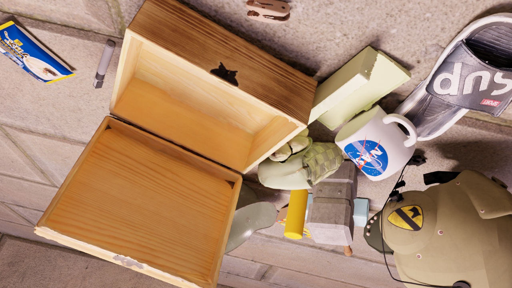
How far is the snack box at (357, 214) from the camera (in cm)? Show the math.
Edges: (306, 206), (368, 213)
Physical size: about 16.3 cm
Apparent size = sqrt((368 - 306)^2 + (213 - 206)^2) = 62 px
Focal length: about 370 px
Depth = focal length * physical size / apparent size = 370 * 16.3 / 62 = 97.3 cm
